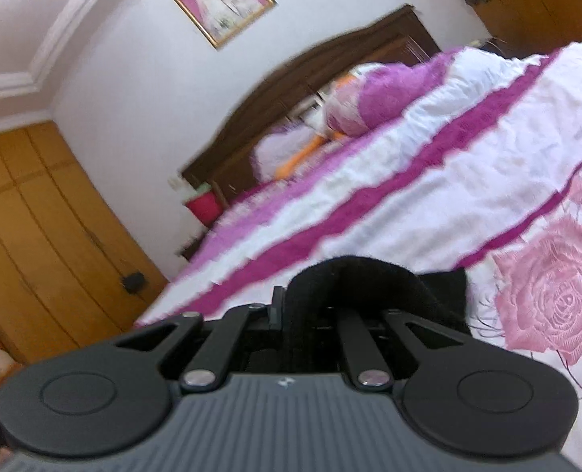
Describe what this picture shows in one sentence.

A gripper is at a piece of black fabric over a bed with white, pink and purple striped bedding, in a room with wooden cupboards.

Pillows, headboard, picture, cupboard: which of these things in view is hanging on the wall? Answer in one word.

Picture

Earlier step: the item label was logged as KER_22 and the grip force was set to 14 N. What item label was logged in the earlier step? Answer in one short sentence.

The item label was logged as KER_22.

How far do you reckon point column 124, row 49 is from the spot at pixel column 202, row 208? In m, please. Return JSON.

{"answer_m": 1.60}

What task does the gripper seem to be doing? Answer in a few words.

Handling a black cloth

